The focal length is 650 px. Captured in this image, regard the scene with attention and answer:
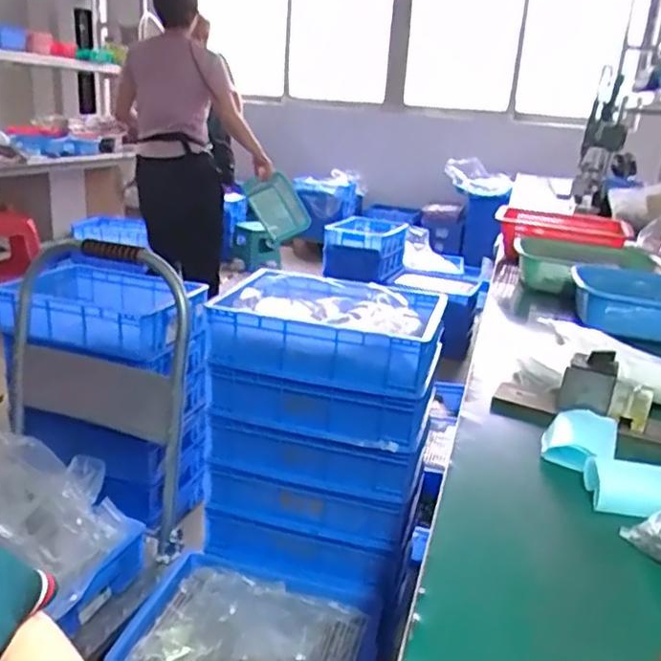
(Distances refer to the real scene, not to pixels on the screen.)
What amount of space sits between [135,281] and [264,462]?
2.163ft

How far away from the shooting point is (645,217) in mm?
1770

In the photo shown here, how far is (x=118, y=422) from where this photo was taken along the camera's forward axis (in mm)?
1322

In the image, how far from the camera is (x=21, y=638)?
12.05 inches

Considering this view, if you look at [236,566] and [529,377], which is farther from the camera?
[236,566]

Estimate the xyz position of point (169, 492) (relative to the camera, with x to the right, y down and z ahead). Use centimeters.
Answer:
(-32.3, 32.5, 130.8)

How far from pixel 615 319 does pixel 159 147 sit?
1.84 meters

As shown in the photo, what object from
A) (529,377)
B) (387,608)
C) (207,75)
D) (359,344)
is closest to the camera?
(529,377)

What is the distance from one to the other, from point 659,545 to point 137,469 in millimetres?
1151

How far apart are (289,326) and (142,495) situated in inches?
24.51

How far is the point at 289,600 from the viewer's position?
1201 millimetres

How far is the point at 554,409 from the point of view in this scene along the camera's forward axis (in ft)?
2.47

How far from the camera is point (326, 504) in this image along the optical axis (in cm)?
119.4

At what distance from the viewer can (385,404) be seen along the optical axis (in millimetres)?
1099

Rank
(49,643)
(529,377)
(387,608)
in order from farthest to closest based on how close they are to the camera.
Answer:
(387,608) → (529,377) → (49,643)

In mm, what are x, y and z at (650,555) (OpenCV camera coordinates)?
(263, 185, 535)

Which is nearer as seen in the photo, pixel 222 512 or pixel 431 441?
pixel 222 512

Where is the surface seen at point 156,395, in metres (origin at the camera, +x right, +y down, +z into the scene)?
(-0.341, 0.128, 1.276)

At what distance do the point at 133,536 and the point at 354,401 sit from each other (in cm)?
54.5

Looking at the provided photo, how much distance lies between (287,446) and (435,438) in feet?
2.93

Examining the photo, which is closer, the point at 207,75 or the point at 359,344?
the point at 359,344

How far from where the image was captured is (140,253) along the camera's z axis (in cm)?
124.1

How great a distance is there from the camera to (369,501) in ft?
3.84
